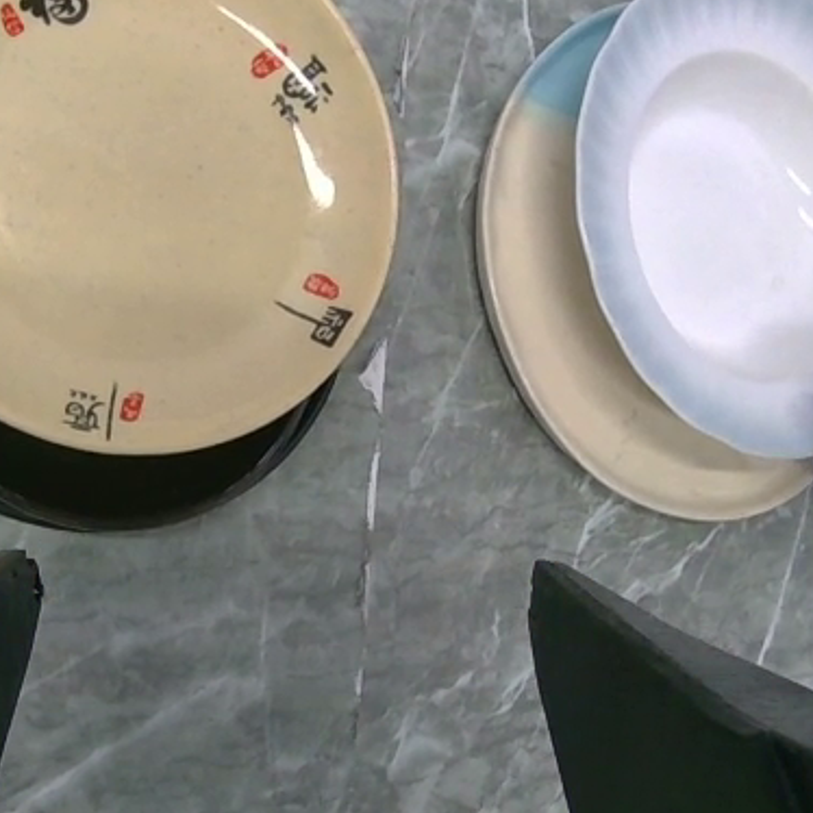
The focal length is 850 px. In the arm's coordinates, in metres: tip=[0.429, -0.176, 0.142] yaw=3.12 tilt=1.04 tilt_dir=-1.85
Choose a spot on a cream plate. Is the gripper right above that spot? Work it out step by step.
Cream plate: at (114, 164)
Where the gripper would land: (138, 570)
Error right in the image ~ -0.017 m
Error up in the image ~ 0.116 m
Image right, in the arm's axes = (cos(yaw), sin(yaw)) = (cos(3.12), sin(3.12)) = (-1.000, 0.022)
Image up, in the arm's axes = (-sin(yaw), cos(yaw)) = (-0.022, -1.000)
Move = error right * image right + error up * image up = -0.017 * (-1.000, 0.022) + 0.116 * (-0.022, -1.000) = (0.014, -0.116) m
Target = tip + move = (0.429, -0.176) + (0.014, -0.116) = (0.443, -0.292) m
Distance to move = sqrt(0.014**2 + (-0.116)**2) = 0.117 m
Lined up (within 0.02 m)? 0.117 >= 0.02, so no
